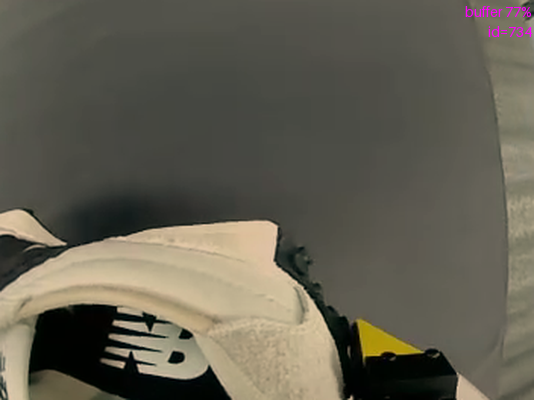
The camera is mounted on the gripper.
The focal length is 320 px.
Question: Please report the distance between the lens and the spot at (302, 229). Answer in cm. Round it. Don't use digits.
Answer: thirty-three centimetres

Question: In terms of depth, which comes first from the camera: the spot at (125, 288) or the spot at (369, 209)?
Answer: the spot at (125, 288)

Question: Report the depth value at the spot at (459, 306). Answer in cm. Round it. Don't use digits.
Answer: thirty-three centimetres

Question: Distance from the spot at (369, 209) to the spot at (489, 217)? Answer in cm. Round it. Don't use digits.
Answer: sixteen centimetres

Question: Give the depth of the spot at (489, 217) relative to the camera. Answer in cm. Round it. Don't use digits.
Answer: thirty-three centimetres

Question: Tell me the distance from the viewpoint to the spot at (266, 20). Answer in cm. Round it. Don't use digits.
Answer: thirty-three centimetres

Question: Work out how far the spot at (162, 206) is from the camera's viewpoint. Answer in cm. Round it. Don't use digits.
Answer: thirty-four centimetres

